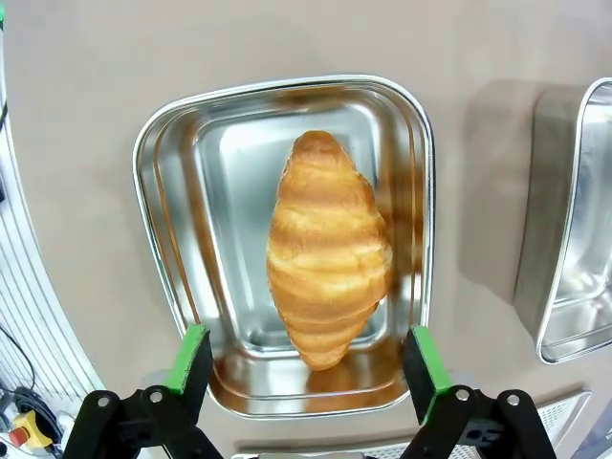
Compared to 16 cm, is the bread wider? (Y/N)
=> N
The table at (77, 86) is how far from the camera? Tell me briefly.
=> Roughly 17.3 cm from the viewpoint.
